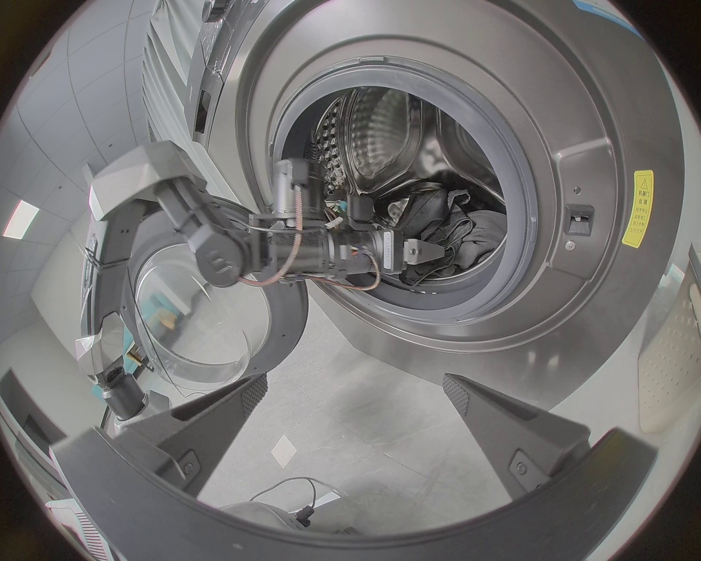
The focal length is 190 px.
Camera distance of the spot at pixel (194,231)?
14.6 cm
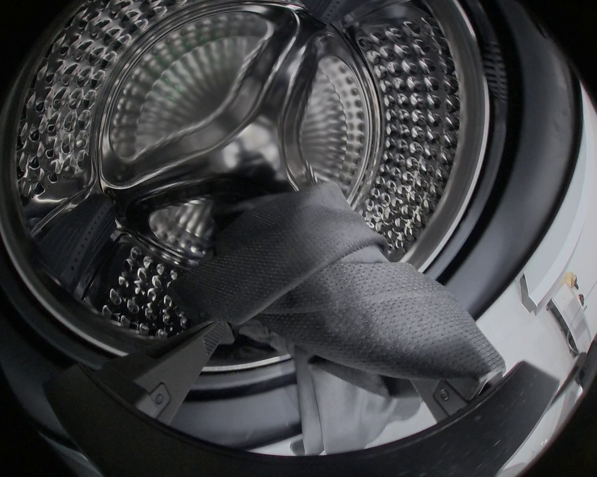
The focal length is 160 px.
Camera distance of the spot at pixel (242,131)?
18.5 cm
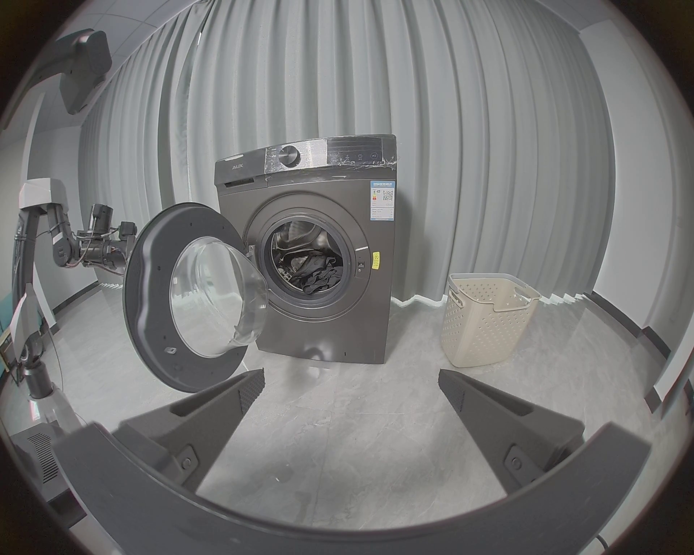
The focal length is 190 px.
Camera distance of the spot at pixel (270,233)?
58.2 cm
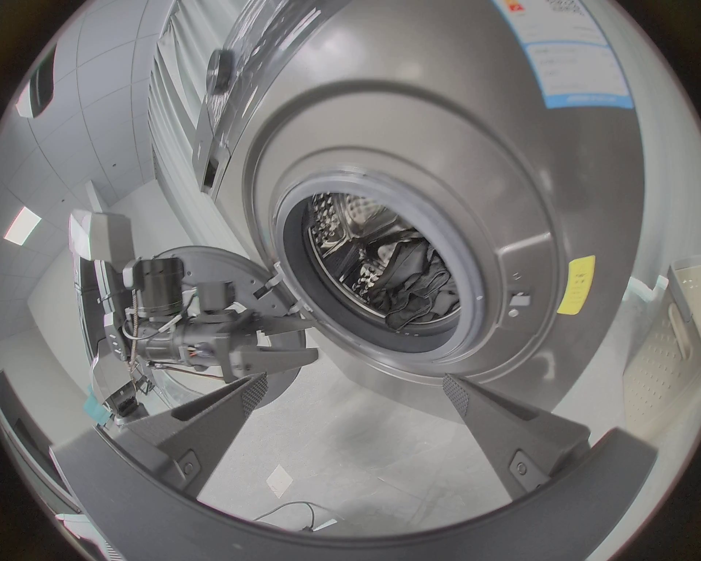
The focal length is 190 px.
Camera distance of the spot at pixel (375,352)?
39.1 cm
